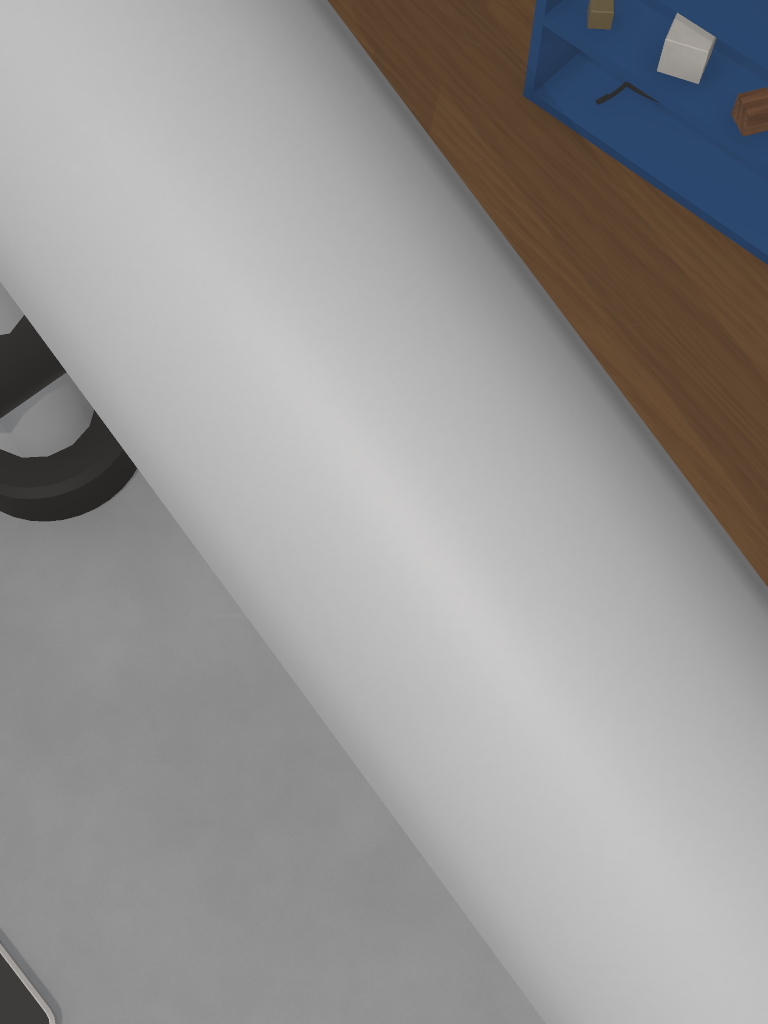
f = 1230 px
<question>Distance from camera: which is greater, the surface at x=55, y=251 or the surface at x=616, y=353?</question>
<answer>the surface at x=616, y=353</answer>
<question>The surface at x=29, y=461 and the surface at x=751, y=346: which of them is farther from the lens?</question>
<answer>the surface at x=751, y=346</answer>
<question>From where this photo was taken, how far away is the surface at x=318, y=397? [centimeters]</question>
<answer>about 13.3 cm</answer>
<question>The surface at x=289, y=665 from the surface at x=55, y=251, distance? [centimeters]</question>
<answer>about 5.6 cm</answer>
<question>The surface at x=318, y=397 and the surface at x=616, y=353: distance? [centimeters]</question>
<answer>about 147.3 cm</answer>
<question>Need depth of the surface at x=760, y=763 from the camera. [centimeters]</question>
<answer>about 13.3 cm</answer>
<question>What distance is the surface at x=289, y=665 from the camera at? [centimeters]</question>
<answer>about 15.0 cm</answer>
